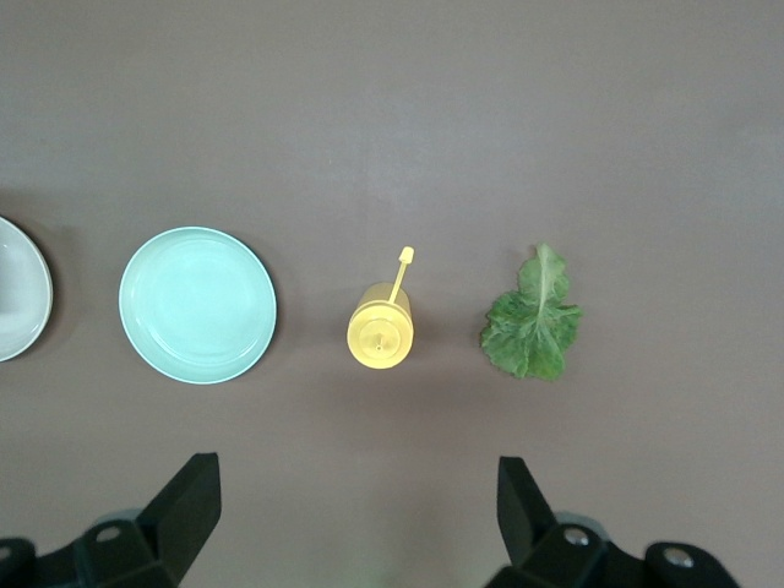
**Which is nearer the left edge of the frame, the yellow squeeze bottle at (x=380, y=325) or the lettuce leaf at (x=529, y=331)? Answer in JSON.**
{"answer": "the yellow squeeze bottle"}

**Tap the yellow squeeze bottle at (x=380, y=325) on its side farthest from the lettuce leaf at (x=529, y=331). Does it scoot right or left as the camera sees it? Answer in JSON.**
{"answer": "right"}

